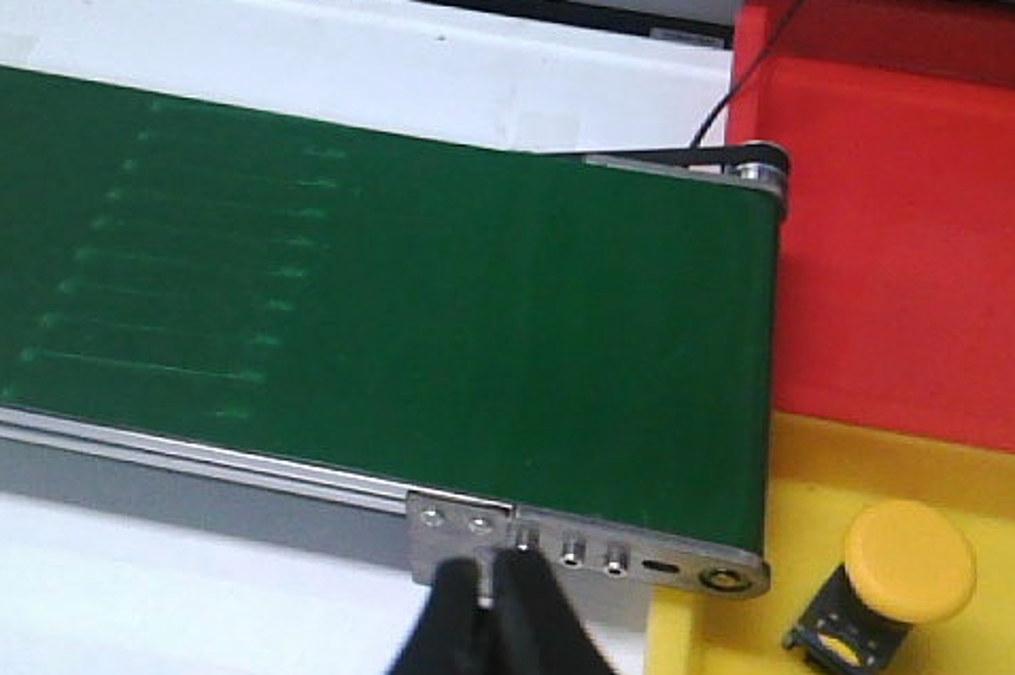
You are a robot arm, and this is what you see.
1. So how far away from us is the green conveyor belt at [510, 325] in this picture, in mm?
362mm
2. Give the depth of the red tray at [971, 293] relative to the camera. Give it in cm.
46.2cm
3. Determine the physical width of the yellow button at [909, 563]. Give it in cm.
3.7cm
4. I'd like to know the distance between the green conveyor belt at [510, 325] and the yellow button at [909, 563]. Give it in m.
0.146m
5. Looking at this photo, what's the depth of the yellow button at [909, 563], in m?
0.308m
